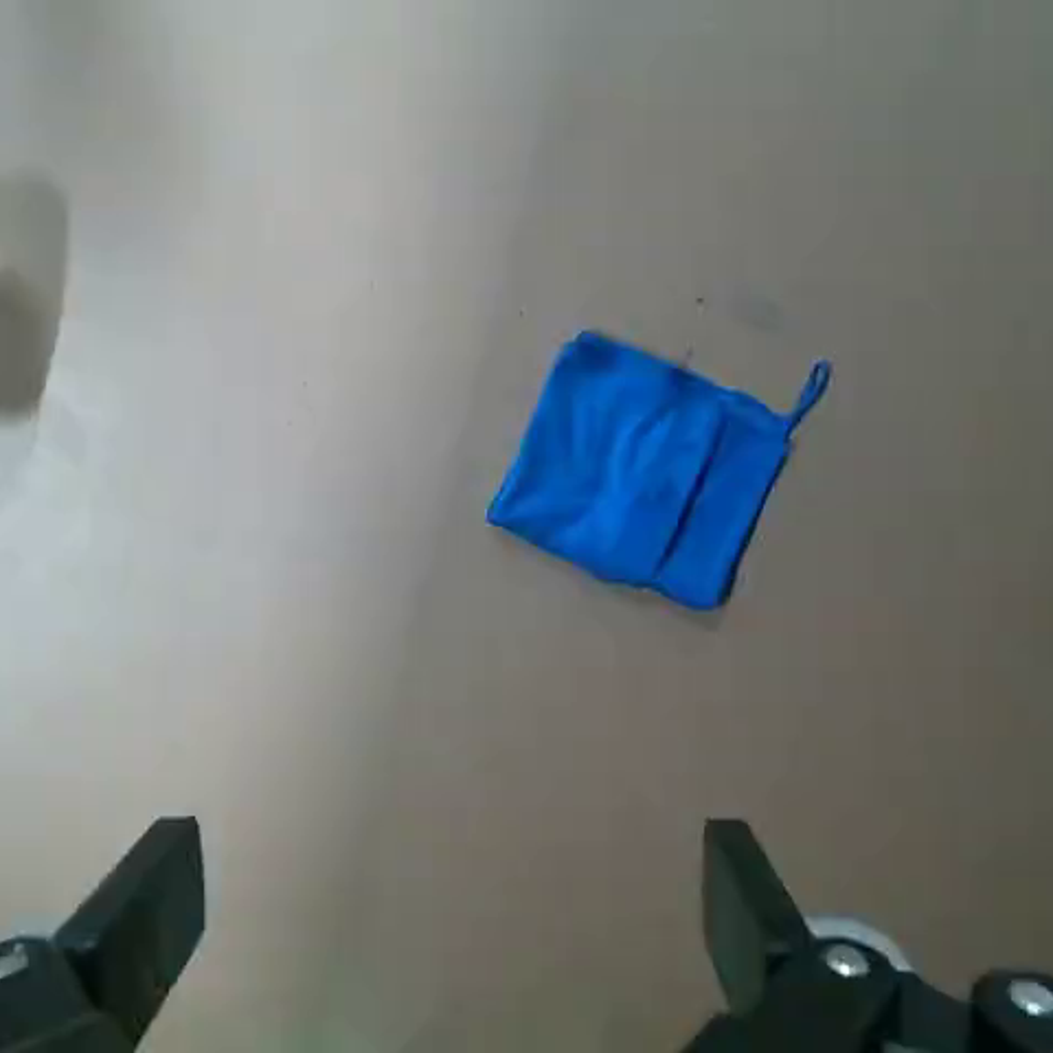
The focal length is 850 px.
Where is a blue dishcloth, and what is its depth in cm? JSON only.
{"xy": [646, 466], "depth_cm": 57.9}
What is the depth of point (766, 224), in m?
0.57
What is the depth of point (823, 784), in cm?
61.5
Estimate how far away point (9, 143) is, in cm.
57.1
